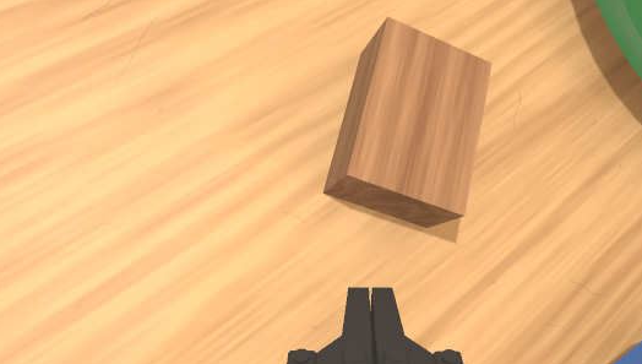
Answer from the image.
From this vantage point, how far off is the block at 411,128? Reply in plain English.
Answer: It's about 17.4 cm away.
Please determine how far apart the block at 411,128 and the spot at 299,156 are. Reply in plain English.
Answer: 4.4 cm or so.
Tell which is farther away: the spot at 81,101 or the spot at 602,123. Reply in plain English.
Answer: I'd go with the spot at 602,123.
Straight-line distance, the spot at 81,101 to the spot at 253,190? Reply in plain English.
Answer: Straight line: 6.4 cm.
How far is the spot at 343,70 from me, looking through this camera? Reply in plain English.
Answer: The depth is 20.5 cm.
Tell me whether the spot at 455,195 is closer to the camera than the spot at 586,254.
Answer: yes
